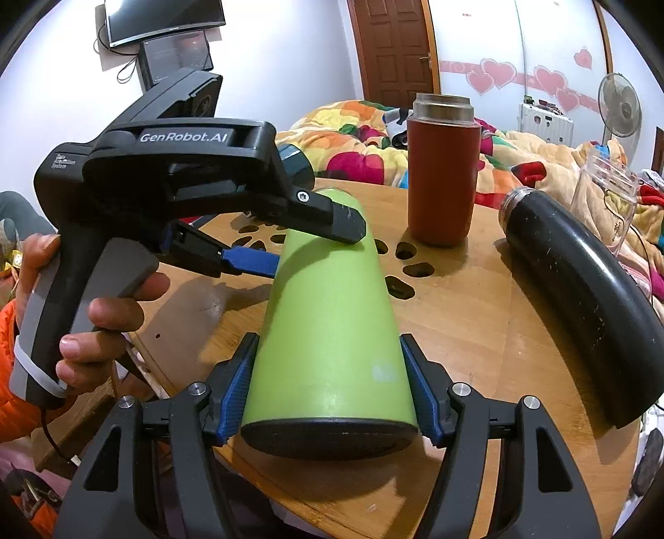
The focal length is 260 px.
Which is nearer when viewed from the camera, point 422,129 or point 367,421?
point 367,421

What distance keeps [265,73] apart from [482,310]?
1.941 metres

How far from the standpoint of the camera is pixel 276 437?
0.070 meters

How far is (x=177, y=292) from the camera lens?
0.717 ft

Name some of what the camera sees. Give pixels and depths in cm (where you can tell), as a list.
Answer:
- red tumbler (442, 174): 16.7 cm
- clear cup (606, 199)
- black bottle (581, 303)
- tall green cup (332, 315): 9.1 cm

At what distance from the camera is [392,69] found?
78.07 inches

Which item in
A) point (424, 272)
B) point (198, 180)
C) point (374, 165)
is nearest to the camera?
point (198, 180)

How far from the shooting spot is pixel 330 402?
66 millimetres

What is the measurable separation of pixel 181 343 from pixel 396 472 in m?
0.169

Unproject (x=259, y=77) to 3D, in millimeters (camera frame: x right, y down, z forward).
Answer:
(-451, -1347, 1323)

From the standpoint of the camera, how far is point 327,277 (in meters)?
0.106

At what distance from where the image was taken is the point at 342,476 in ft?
0.309

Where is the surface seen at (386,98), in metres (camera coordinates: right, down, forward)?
(0.672, -1.945, 2.270)

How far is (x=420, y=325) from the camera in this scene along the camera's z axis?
15.5 centimetres

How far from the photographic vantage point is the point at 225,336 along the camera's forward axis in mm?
171

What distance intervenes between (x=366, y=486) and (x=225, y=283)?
0.627ft

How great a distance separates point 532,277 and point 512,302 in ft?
0.135

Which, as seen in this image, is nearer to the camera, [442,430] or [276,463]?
[442,430]
